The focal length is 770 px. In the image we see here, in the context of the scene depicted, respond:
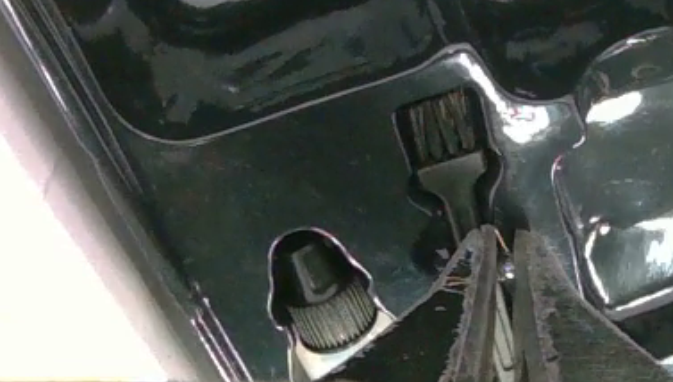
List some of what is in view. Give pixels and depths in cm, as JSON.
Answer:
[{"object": "small ribbed cap", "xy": [320, 291], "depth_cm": 14.9}, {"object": "thin black stick", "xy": [448, 145], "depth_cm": 13.3}]

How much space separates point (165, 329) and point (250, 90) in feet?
0.146

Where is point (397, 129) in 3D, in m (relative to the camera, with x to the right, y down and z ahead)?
(0.010, -0.010, 0.130)

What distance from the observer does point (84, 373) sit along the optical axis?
0.733ft

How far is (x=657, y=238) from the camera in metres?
0.161

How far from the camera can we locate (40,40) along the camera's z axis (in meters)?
0.117

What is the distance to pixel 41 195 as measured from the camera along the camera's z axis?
0.407 feet

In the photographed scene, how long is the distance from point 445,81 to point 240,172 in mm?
36

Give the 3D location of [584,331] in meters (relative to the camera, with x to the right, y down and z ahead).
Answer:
(0.030, 0.017, 0.090)

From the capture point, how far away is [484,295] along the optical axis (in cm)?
10.8

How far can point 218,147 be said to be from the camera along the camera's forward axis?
0.129 meters

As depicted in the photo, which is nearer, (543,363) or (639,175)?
(543,363)

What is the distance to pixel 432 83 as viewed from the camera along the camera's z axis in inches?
4.96

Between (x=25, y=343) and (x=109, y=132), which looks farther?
(x=25, y=343)

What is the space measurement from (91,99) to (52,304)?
102mm

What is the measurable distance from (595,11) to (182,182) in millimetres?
82

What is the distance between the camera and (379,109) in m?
0.128

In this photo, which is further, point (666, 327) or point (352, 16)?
point (666, 327)
